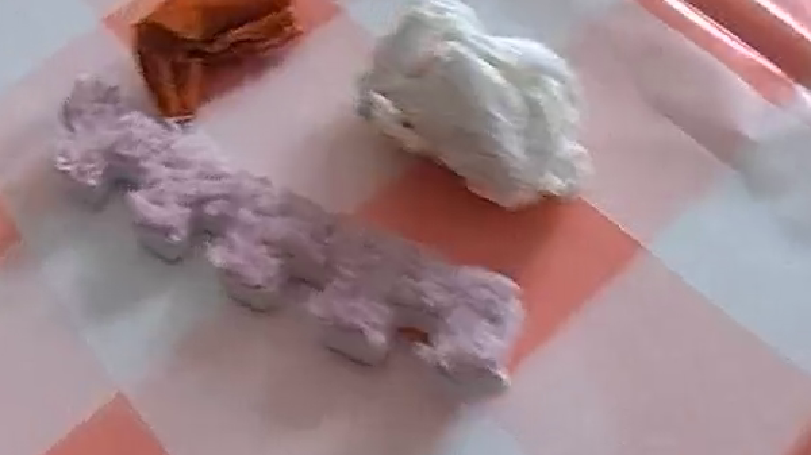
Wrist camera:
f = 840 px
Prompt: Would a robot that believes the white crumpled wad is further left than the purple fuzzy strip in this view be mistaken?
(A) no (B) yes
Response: (B)

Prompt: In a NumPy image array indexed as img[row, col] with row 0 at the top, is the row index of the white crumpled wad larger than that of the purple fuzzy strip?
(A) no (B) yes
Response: (A)

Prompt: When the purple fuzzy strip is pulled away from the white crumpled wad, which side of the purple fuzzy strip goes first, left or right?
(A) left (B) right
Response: (A)

